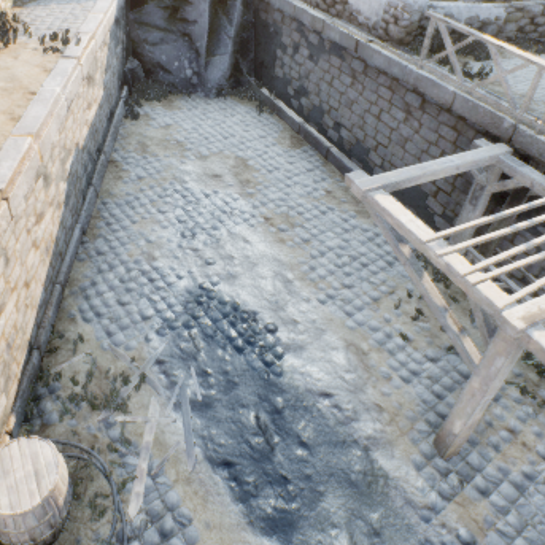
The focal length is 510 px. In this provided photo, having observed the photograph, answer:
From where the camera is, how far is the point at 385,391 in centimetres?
920

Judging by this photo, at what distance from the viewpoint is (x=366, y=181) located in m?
8.00

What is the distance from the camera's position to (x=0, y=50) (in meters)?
9.67

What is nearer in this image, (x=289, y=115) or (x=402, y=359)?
(x=402, y=359)

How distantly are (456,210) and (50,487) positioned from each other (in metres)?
8.94

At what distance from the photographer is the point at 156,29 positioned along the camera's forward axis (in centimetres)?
1509

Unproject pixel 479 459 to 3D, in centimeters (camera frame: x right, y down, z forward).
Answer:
(297, 263, 864)

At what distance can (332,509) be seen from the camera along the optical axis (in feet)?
25.6

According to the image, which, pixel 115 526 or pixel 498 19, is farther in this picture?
pixel 498 19

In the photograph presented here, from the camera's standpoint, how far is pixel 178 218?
37.9 feet

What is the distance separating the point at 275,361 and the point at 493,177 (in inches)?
198

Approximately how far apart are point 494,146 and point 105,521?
8426 millimetres

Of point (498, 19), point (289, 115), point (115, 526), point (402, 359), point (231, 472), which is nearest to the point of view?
point (115, 526)

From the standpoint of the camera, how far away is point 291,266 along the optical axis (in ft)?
35.9

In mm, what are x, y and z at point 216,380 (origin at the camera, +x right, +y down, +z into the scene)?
(-975, 1705, 8868)

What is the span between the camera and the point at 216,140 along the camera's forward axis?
1409cm

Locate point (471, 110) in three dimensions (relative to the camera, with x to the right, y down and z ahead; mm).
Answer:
(3835, -3232, 10062)

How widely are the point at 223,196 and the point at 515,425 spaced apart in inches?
285

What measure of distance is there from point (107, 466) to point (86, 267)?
160 inches

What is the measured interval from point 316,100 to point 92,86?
20.6 ft

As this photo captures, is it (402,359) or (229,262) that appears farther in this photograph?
(229,262)

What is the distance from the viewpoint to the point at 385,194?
796 centimetres

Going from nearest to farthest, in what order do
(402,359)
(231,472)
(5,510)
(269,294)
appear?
(5,510) < (231,472) < (402,359) < (269,294)
